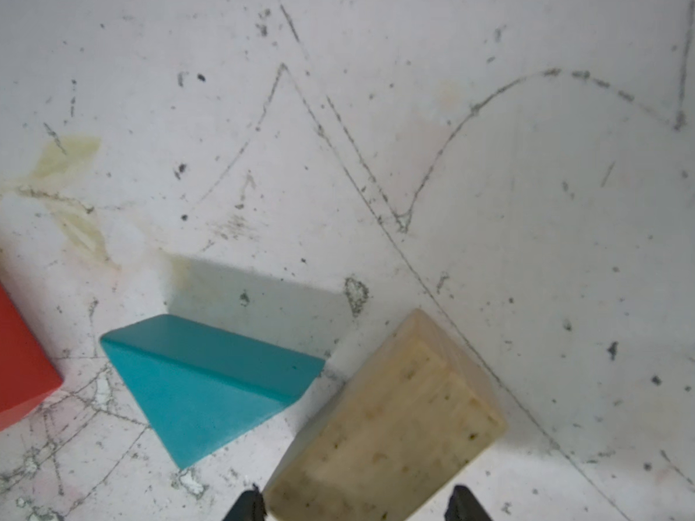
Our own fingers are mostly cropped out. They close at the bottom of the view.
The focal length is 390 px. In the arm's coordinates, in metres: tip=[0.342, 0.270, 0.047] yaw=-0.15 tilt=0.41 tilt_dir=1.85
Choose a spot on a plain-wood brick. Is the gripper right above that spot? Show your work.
Plain-wood brick: at (386, 439)
Spot straight below the gripper: (354, 507)
Error right in the image ≈ 0.008 m
Error up in the image ≈ 0.017 m
Image right, in the arm's axes = (cos(yaw), sin(yaw)) = (cos(-0.15), sin(-0.15)) = (0.989, -0.149)
Image up, in the arm's axes = (-sin(yaw), cos(yaw)) = (0.149, 0.989)
Move = error right × image right + error up × image up = 0.008 × (0.989, -0.149) + 0.017 × (0.149, 0.989) = (0.010, 0.016) m
Goal = tip + move = (0.342, 0.270) + (0.010, 0.016) = (0.352, 0.286) m
Distance to move = √(0.010² + 0.016²) = 0.019 m
Lined up (within 0.02 m)? 0.019 < 0.02, so yes
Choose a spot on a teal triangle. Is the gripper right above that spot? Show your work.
Teal triangle: at (208, 388)
Spot straight below the gripper: (354, 507)
Error right in the image ≈ -0.037 m
Error up in the image ≈ 0.027 m
Image right, in the arm's axes = (cos(yaw), sin(yaw)) = (cos(-0.15), sin(-0.15)) = (0.989, -0.149)
Image up, in the arm's axes = (-sin(yaw), cos(yaw)) = (0.149, 0.989)
Move = error right × image right + error up × image up = -0.037 × (0.989, -0.149) + 0.027 × (0.149, 0.989) = (-0.033, 0.032) m
Goal = tip + move = (0.342, 0.270) + (-0.033, 0.032) = (0.309, 0.302) m
Distance to move = √((-0.033)² + 0.032²) = 0.046 m
Lined up (within 0.02 m)? 0.046 ≥ 0.02, so no
